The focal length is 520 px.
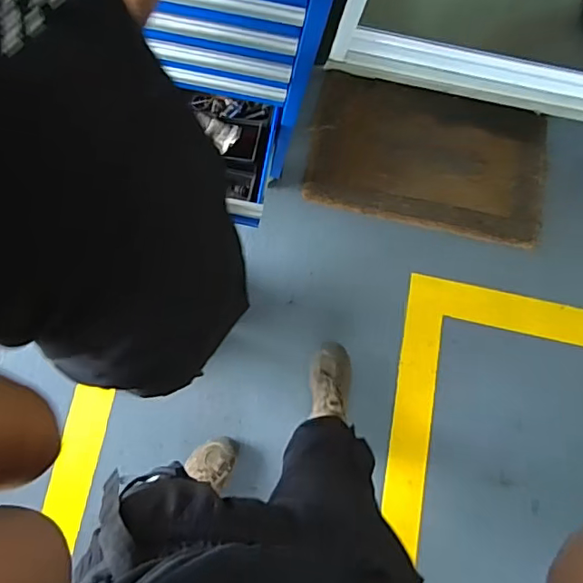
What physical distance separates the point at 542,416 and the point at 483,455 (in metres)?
0.20

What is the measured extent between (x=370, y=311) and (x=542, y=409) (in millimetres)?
506

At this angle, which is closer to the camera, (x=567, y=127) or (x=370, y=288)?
(x=370, y=288)

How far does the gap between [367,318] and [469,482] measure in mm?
525

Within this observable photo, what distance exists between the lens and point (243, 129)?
1.07 m

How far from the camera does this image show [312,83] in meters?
1.67

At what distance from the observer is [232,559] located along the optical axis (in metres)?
0.43

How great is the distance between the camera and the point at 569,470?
57.60 inches

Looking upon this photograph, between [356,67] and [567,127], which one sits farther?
[567,127]

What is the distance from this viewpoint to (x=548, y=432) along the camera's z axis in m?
1.51

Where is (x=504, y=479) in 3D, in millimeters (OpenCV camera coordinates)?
(566, 498, 1563)

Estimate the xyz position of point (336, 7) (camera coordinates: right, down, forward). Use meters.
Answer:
(0.123, -0.776, 1.374)

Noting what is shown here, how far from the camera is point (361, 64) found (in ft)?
5.24

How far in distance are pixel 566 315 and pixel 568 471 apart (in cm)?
40.5

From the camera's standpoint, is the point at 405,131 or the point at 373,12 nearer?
the point at 405,131

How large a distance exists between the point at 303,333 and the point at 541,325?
669 millimetres

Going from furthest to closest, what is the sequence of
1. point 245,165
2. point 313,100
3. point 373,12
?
point 373,12 > point 313,100 > point 245,165

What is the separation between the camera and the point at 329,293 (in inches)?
64.80

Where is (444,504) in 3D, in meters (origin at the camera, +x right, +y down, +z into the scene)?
(0.422, 0.593, 1.621)

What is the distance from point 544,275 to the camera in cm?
207.3

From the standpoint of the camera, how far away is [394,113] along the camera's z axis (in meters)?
1.72

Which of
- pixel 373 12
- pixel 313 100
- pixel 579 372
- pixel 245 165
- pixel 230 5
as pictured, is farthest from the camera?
pixel 373 12

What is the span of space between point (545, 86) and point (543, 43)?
27.7 cm
